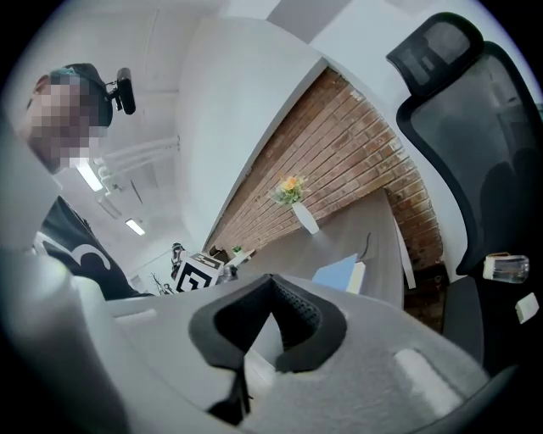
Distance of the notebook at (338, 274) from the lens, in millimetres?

About 279 mm from the camera.

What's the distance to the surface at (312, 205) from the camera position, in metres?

It's 0.874 m away.

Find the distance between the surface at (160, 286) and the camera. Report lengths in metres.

Looks like 3.120 m.

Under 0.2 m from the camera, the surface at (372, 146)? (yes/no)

no

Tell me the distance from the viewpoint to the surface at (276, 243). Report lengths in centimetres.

Depth: 110.5 cm.

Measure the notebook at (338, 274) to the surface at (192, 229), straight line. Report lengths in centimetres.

Roughly 395.3 cm in a straight line.

